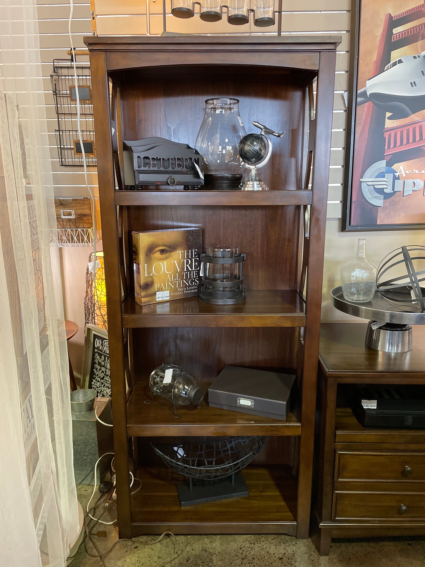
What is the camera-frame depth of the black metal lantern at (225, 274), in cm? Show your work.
Edge pixels: (222, 245), (222, 304)
Physical size across the line of sight ≈ 21.6 cm
Apparent size = 304 − 245 = 59 px
Focal length ≈ 420 px
Depth = focal length × physical size / apparent size = 420 × 21.6 / 59 = 153.8 cm
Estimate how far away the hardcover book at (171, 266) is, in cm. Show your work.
Edge pixels: (166, 229), (166, 300)
Physical size across the line of sight ≈ 26.0 cm
Apparent size = 300 − 229 = 71 px
Depth = focal length × physical size / apparent size = 420 × 26.0 / 71 = 153.8 cm
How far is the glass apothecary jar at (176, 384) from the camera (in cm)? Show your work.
Edge pixels: (151, 372), (202, 399)
Physical size across the line of sight ≈ 22.1 cm
Apparent size = √((202 − 151)² + (399 − 372)²) = 58 px
Depth = focal length × physical size / apparent size = 420 × 22.1 / 58 = 160.0 cm
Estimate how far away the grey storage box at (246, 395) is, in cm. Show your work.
Edge pixels: (208, 388), (289, 401)
Physical size across the line of sight ≈ 30.7 cm
Apparent size = √((289 − 208)² + (401 − 388)²) = 82 px
Depth = focal length × physical size / apparent size = 420 × 30.7 / 82 = 157.2 cm
